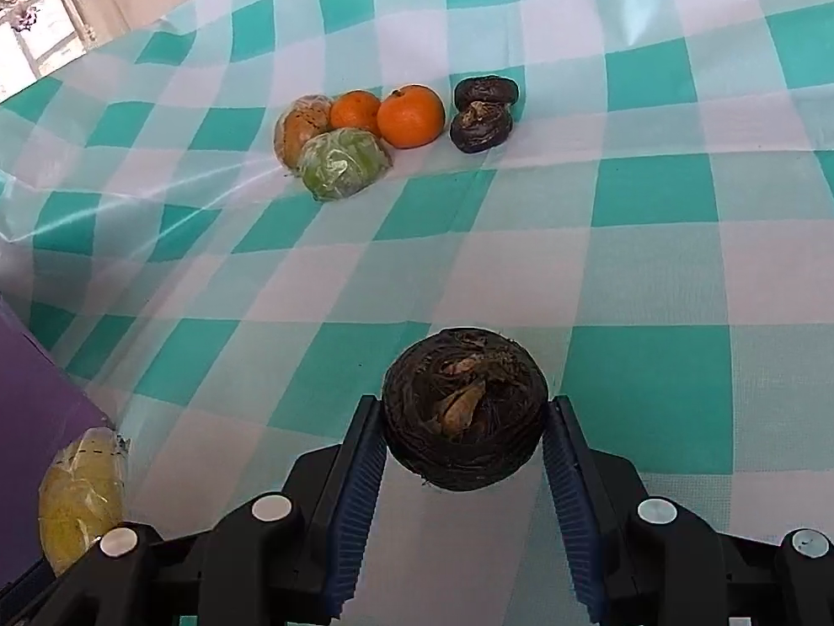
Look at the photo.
gripper opening for the green fruit located at column 341, row 160	2 inches
the green fruit located at column 341, row 160 z distance from camera	12 inches
more remote of the dark wrinkled fruit located at column 482, row 126 and the dark round fruit located at column 462, row 396	the dark wrinkled fruit
